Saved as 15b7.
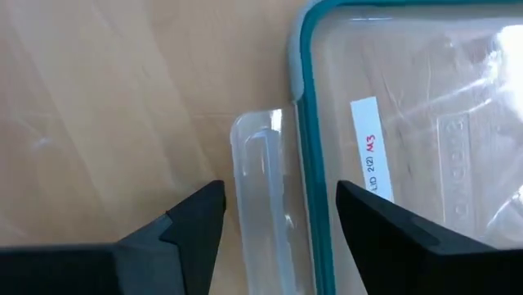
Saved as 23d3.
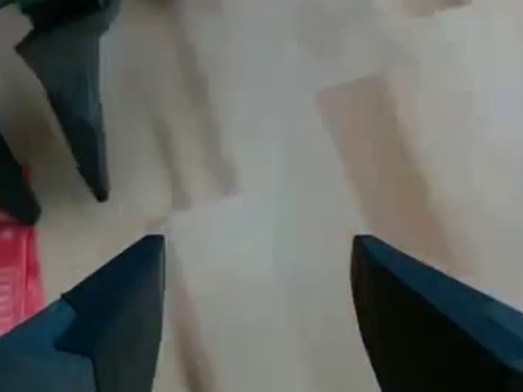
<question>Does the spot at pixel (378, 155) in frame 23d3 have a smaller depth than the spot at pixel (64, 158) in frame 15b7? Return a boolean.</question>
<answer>false</answer>
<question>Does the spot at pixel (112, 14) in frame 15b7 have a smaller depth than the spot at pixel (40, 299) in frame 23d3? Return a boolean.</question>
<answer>true</answer>
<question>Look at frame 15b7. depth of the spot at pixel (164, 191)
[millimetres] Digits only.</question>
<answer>104</answer>
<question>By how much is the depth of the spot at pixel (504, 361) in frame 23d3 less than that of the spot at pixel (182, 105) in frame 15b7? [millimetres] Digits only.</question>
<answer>43</answer>
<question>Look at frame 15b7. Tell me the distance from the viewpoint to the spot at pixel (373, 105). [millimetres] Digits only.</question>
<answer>122</answer>
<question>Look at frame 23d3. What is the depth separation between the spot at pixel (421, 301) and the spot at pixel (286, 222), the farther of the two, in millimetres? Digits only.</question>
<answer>132</answer>
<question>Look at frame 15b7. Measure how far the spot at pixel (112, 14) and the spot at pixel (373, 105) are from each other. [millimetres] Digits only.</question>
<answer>114</answer>
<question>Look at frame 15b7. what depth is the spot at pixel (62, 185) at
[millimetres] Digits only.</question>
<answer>96</answer>
